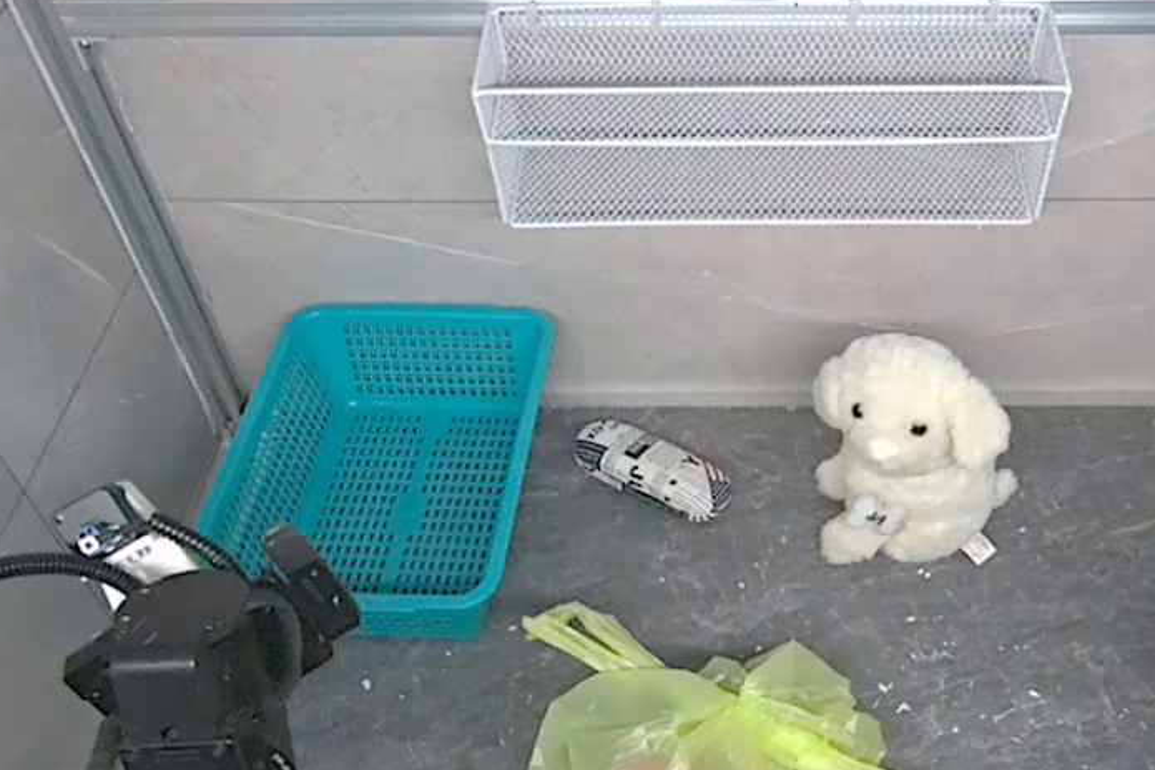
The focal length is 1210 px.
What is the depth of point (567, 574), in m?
1.10
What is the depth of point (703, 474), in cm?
113.4
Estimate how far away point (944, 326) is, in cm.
119.0
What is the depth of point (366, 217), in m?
1.10
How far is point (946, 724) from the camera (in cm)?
100.1
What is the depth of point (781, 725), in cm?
86.2
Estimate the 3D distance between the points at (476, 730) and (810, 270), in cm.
51.5
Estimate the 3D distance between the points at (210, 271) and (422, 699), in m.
0.47
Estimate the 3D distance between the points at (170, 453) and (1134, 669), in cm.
91.2
